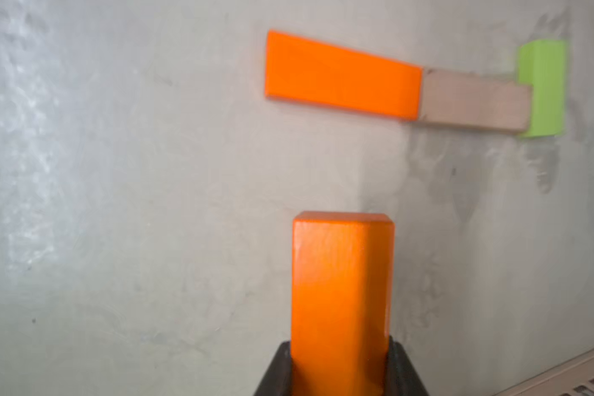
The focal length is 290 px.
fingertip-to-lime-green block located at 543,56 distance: 0.23 meters
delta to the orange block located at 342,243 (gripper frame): 0.00 meters right, then 0.04 meters up, then 0.01 meters forward
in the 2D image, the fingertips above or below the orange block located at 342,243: below
